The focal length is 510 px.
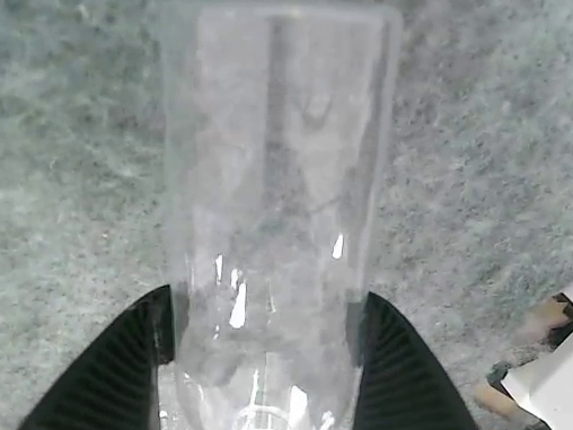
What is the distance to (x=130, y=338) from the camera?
0.108 metres

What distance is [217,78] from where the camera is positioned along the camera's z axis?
0.119m

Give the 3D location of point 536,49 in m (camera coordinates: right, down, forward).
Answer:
(0.073, -0.049, 0.151)

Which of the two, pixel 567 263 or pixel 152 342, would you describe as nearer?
pixel 152 342

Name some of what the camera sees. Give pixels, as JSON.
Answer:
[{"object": "clear bottle", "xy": [278, 175]}]

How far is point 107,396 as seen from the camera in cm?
9.1

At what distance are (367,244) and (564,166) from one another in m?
0.074

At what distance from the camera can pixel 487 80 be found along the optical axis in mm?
153

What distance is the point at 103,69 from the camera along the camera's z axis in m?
0.123

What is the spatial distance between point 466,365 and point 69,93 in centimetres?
19.1

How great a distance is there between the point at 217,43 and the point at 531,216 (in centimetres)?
13.1

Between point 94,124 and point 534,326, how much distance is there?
19.4 cm

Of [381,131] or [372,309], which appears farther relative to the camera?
[381,131]

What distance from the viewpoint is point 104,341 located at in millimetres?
106

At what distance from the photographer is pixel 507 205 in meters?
0.180

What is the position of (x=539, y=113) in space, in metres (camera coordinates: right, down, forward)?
(0.080, -0.032, 0.164)

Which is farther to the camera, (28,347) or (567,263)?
(567,263)

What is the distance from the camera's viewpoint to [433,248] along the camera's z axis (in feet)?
0.597
